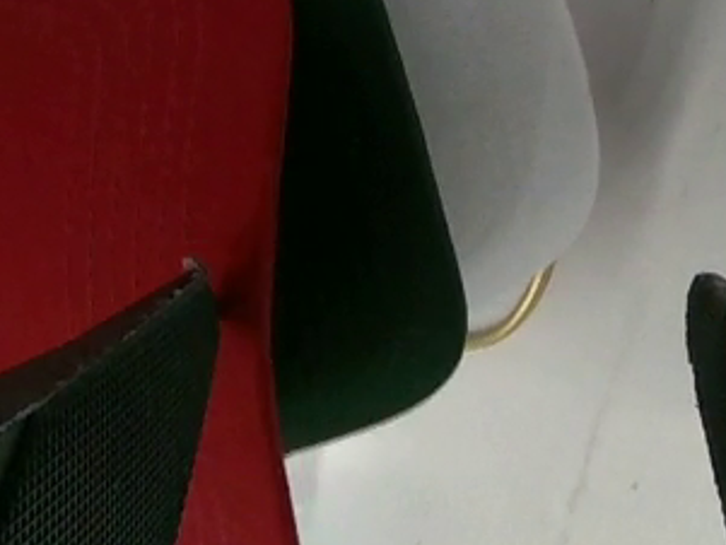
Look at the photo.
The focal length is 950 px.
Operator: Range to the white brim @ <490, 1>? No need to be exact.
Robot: 0.21 meters
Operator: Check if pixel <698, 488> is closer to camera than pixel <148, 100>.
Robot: no
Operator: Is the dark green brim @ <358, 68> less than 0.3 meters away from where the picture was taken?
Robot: yes
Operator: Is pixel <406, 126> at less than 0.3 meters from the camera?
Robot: yes
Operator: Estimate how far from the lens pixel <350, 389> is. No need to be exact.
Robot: 0.22 meters
